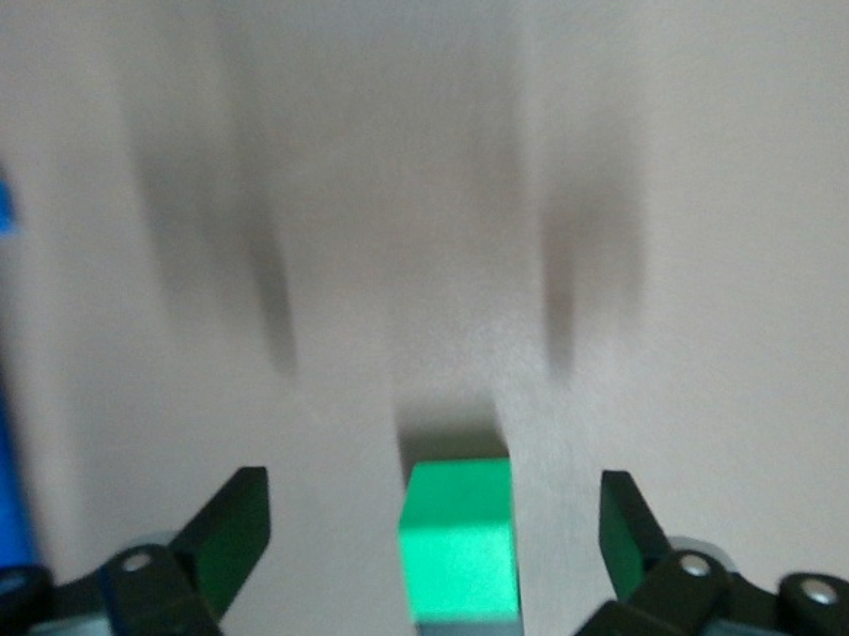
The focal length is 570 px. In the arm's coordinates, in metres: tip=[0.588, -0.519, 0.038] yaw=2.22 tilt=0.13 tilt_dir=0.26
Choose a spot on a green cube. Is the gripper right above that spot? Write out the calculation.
Green cube: pixel (460, 541)
Where the gripper would land: (448, 437)
Error right in the image: about 0.007 m
Error up in the image: about -0.010 m
Image right, in the arm's axes = (cos(yaw), sin(yaw)) = (cos(2.22), sin(2.22)) = (-0.605, 0.797)
Image up, in the arm's axes = (-sin(yaw), cos(yaw)) = (-0.797, -0.605)
Move = error right * image right + error up * image up = 0.007 * (-0.605, 0.797) + (-0.010) * (-0.797, -0.605) = (0.004, 0.012) m
Target = tip + move = (0.588, -0.519) + (0.004, 0.012) = (0.592, -0.507) m
Distance to move = sqrt(0.004^2 + 0.012^2) = 0.013 m
Lined up (within 0.02 m)? 0.013 < 0.02, so yes
